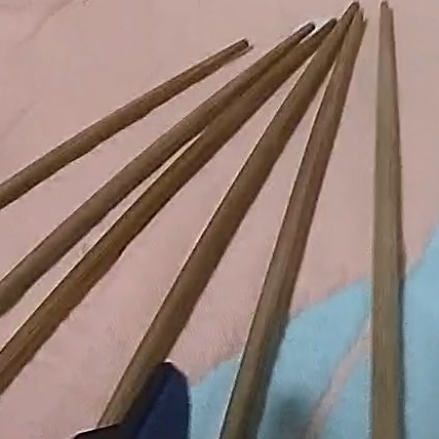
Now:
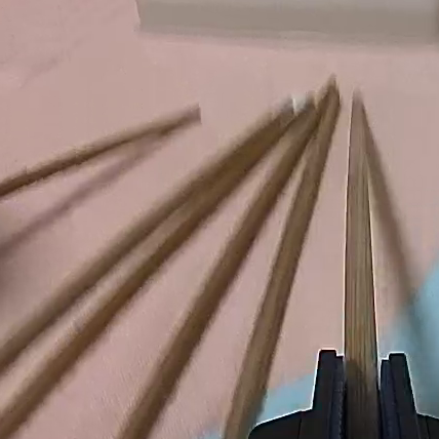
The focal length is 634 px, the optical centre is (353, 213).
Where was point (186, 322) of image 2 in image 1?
[202, 246]
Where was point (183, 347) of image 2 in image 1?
[198, 272]
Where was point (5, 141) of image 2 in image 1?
[16, 81]
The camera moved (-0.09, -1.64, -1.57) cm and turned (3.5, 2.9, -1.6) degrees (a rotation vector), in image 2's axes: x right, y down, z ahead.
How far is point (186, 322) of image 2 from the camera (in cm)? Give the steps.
Match in image 1: (202, 246)
Lens distortion: too large to triangulate
Depth ~ 20.6 cm
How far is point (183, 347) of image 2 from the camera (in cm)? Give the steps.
Match in image 1: (198, 272)
Lens distortion: too large to triangulate
Depth ~ 20.0 cm
